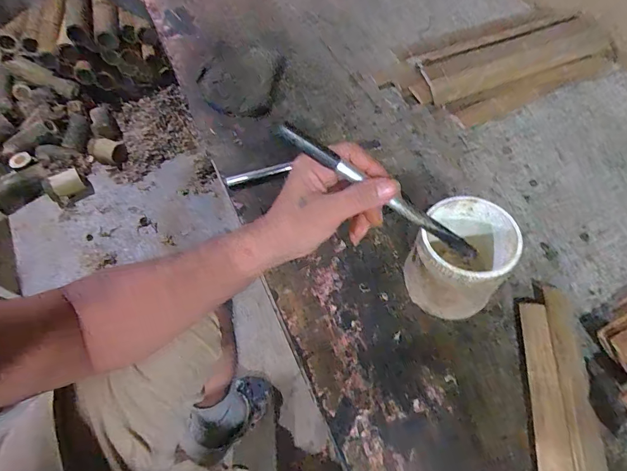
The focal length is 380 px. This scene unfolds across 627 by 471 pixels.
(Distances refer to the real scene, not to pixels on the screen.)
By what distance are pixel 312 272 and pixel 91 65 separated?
1168mm

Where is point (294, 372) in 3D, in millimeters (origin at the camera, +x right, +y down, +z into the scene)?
(-47, 334, 936)

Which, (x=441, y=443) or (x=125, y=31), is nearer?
(x=441, y=443)

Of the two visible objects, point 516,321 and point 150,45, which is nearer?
point 516,321

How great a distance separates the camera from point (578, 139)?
60.7 cm

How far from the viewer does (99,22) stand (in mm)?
1150

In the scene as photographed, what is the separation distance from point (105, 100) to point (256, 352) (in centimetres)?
99.1

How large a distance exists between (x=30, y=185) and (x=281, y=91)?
36.46 inches

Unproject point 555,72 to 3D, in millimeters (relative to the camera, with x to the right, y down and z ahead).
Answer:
(422, -283, 667)

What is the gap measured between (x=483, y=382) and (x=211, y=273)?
0.31 meters

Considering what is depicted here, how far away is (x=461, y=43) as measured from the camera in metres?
0.67

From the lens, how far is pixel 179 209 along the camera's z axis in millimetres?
1173

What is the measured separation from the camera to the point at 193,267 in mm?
348

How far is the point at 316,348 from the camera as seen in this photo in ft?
1.44

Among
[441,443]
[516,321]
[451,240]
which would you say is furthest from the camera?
[516,321]

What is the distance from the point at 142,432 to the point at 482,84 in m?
0.71

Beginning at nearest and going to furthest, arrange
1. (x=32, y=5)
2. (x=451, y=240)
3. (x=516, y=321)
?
(x=451, y=240) < (x=516, y=321) < (x=32, y=5)

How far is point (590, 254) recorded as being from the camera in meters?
0.50

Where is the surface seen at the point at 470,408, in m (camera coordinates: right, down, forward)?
(0.167, 0.183, 0.406)

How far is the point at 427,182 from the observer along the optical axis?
56.8 cm

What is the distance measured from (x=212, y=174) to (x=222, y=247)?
0.94m

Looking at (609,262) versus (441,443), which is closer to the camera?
(441,443)

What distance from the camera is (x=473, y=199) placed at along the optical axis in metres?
0.41
